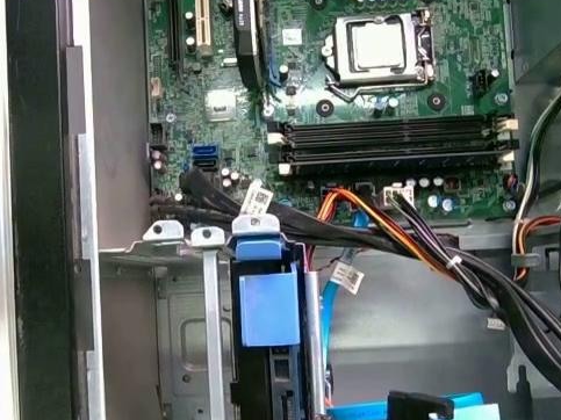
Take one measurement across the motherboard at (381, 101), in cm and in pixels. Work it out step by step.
Real span ≈ 24.3 cm
Edge pixels: (149, 101), (510, 101)
Apparent span = 510 − 149 = 361 px
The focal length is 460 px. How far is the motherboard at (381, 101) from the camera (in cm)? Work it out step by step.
Depth = focal length × real span ÷ apparent span = 460 × 24.3 ÷ 361 = 31.0 cm
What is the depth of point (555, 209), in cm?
31.0
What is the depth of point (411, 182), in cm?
29.5
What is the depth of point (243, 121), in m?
0.31
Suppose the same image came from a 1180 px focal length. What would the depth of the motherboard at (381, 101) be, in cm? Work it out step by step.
Depth = focal length × real span ÷ apparent span = 1180 × 24.3 ÷ 361 = 79.4 cm
